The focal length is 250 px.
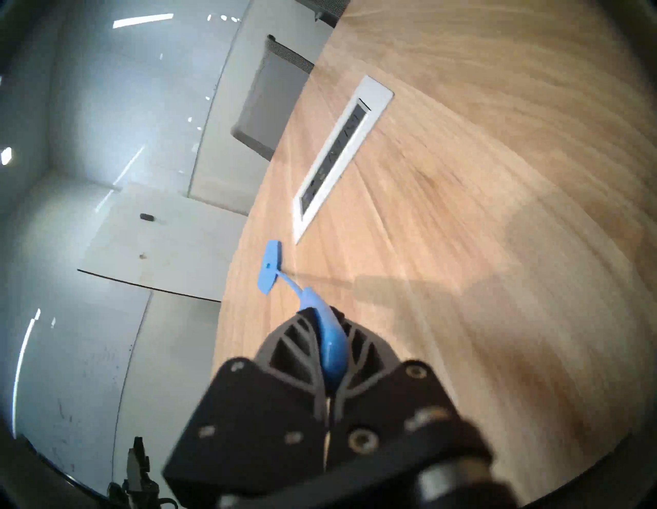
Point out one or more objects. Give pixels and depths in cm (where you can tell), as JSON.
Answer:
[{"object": "silver outlet panel", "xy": [341, 153], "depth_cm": 33.3}, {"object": "blue fly swatter", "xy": [270, 266]}]

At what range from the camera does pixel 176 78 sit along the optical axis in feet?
6.619

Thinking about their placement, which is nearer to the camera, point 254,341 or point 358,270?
point 358,270

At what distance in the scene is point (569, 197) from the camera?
3.67 inches

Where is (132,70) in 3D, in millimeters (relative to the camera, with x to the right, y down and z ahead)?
(-1798, -1651, 1865)

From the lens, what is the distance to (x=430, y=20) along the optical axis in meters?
0.225

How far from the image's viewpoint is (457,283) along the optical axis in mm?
137

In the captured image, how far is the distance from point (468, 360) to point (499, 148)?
0.393 ft

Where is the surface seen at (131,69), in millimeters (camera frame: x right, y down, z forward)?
(-1804, -1662, 1852)

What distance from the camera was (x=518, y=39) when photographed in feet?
0.414

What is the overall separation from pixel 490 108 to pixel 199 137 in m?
2.908

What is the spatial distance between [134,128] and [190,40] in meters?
1.075

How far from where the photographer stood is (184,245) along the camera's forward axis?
7.709ft

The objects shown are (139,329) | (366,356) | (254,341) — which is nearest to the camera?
(366,356)

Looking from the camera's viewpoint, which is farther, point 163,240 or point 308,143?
point 163,240

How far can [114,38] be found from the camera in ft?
5.242

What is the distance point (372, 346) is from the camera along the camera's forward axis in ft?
0.305

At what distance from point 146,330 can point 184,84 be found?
2218 millimetres
